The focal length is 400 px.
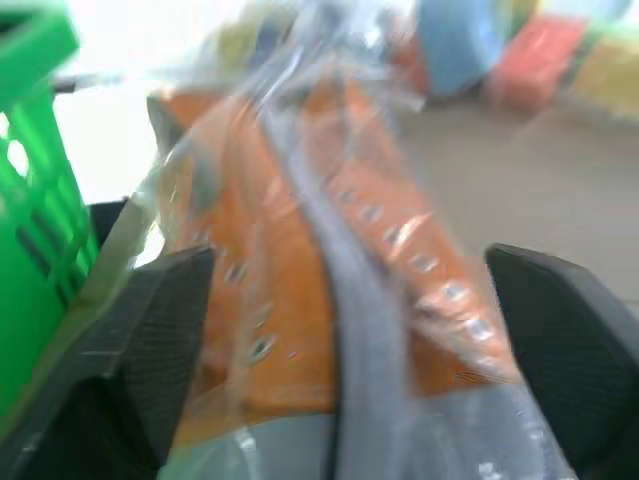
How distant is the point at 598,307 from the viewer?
6.6cm

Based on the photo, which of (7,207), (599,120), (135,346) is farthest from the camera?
(599,120)

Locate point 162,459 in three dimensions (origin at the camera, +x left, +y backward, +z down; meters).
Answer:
(0.028, -0.068, 0.038)

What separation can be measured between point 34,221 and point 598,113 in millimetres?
383

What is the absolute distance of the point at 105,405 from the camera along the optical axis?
5.8 cm

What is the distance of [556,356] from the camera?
0.074 meters

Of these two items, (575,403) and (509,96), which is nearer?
(575,403)

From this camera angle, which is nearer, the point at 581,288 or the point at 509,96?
the point at 581,288

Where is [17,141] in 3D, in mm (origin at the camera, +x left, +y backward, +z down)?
(136, -176, -45)

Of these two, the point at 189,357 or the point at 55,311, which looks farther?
the point at 55,311

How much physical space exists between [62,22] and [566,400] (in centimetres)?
24.9

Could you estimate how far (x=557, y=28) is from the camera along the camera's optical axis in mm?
305

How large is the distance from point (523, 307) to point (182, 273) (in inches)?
2.89

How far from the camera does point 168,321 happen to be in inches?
2.84

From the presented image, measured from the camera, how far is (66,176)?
7.98 inches

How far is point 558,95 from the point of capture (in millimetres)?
303

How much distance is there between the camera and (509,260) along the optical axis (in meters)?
0.093

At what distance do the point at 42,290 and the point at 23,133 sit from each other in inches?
2.97

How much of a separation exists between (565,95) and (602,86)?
0.024 m

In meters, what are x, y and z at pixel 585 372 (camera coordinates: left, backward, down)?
(-0.045, -0.066, 0.022)

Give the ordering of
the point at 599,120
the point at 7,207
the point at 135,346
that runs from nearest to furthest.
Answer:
the point at 135,346 < the point at 7,207 < the point at 599,120

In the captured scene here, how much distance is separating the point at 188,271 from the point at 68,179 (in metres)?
0.164

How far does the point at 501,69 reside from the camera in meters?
0.307
